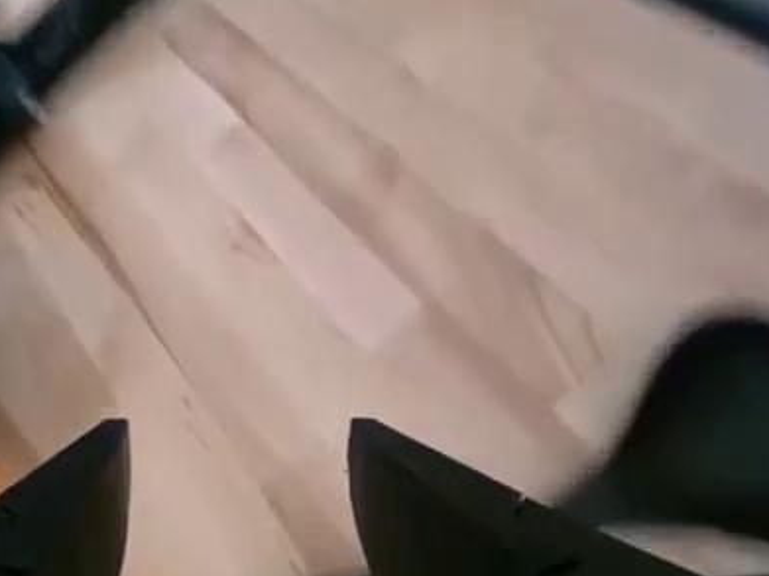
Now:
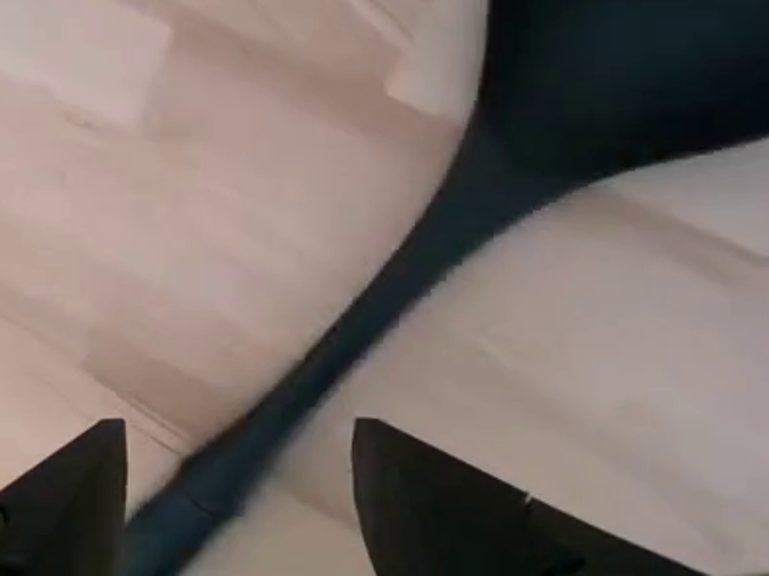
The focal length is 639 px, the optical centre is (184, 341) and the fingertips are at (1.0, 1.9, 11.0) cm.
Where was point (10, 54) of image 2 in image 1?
[309, 274]
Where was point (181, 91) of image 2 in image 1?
[413, 348]
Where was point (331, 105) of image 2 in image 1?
[511, 400]
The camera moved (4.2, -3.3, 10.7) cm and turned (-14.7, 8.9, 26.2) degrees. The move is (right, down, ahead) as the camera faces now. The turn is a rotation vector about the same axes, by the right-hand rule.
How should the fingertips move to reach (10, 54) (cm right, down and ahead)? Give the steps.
Match in image 1: (309, 274)
Lens distortion: small
Without the rotation = (309, 274) rotated by (14.7, -8.9, -26.2) degrees = (133, 78)
Parallax in x = 133 − 10 = 123 px
Pixels from centre = 133 − 184 = -51 px
Depth = (focal length × move right − pixels from centre × move ahead) ÷ parallax = (639 × 4.2 − (-51) × 10.7) ÷ 123 = (2683.8 − (-545.7)) ÷ 123 = 3229.5 ÷ 123 = 26.3 cm
Right of the camera ≈ -7.2 cm
Down from the camera ≈ -12.0 cm
Offset = (right, down, depth) − fingertips = (-7.2, -12.0, 26.3) − (1.0, 1.9, 11.0) = (-8.2, -13.9, 15.3) cm
If I closed now, would that point be between the fingertips? no
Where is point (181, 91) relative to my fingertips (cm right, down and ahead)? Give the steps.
Match in image 1: (413, 348)
Lens distortion: small
Without the rotation = (413, 348) rotated by (14.7, -8.9, -26.2) degrees = (260, 107)
Parallax in x = 260 − 181 = 79 px
Pixels from centre = 260 − 184 = 76 px
Depth = (focal length × move right − pixels from centre × move ahead) ÷ parallax = (639 × 4.2 − 76 × 10.7) ÷ 79 = (2683.8 − 813.2) ÷ 79 = 1870.6 ÷ 79 = 23.7 cm
Right of the camera = (x − centre x) × depth ÷ focal length = (181 − 184) × 23.7 ÷ 639 = -0.1 cm
Down from the camera = (y − centre y) × depth ÷ focal length = (91 − 341) × 23.7 ÷ 639 = -9.3 cm
Offset = (right, down, depth) − fingertips = (-0.1, -9.3, 23.7) − (1.0, 1.9, 11.0) = (-1.1, -11.2, 12.7) cm
If I closed now, would that point be between the fingertips? no
